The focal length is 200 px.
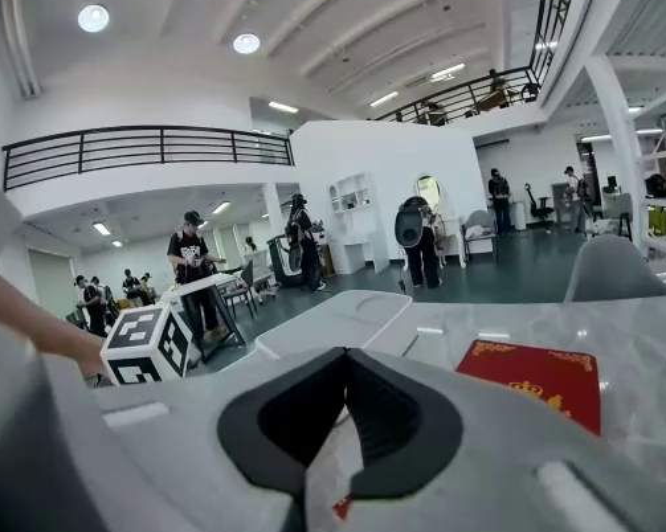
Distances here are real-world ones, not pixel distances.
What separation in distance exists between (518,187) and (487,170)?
0.827 metres

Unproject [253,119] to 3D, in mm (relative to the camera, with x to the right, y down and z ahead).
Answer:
(-2106, -3693, 4234)

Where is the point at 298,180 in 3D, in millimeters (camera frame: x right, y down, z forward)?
(-871, -2091, 4655)

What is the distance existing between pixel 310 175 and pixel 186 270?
3.274 meters

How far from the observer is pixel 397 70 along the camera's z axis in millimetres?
4136

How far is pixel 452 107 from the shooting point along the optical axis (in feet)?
10.837

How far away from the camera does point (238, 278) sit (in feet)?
8.898

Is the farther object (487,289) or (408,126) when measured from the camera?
(408,126)

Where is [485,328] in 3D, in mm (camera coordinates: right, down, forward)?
(293, 128, 322)

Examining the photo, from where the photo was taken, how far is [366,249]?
4.092 meters

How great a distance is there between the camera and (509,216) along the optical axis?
11.421 ft

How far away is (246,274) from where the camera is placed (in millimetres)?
2841

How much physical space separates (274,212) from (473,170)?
3985 mm

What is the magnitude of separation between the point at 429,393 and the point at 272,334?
0.352 m

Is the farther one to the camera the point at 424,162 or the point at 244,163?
the point at 244,163

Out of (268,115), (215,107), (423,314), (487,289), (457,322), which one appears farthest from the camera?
(268,115)

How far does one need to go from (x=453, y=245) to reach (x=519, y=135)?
3.384 m

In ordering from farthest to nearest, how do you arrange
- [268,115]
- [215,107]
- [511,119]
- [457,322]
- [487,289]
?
[268,115] > [215,107] > [511,119] > [487,289] > [457,322]

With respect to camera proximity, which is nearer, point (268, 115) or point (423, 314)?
point (423, 314)

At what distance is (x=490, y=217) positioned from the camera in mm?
2421

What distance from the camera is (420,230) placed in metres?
2.072

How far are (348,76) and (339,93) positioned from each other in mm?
929

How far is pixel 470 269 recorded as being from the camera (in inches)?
97.93
